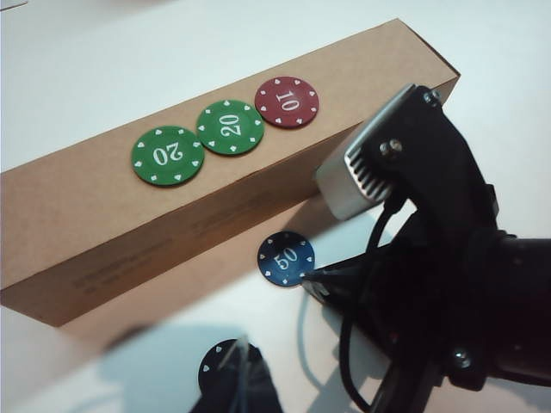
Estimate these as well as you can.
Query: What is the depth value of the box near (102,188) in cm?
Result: 20.5 cm
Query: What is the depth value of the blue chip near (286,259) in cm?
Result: 26.2 cm
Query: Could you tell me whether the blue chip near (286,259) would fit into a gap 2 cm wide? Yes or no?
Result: no
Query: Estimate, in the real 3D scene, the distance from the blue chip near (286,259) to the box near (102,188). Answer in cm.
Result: 12.1 cm
